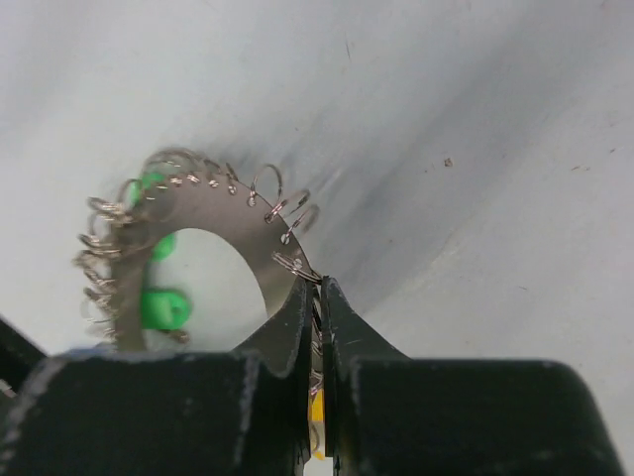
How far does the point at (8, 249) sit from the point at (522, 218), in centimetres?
29.0 cm.
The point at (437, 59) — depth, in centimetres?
17.3 cm.
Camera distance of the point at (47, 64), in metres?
0.200 m.
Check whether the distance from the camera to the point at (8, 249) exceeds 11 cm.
Yes.
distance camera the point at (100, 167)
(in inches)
8.3 in.
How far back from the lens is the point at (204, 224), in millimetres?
184 mm.
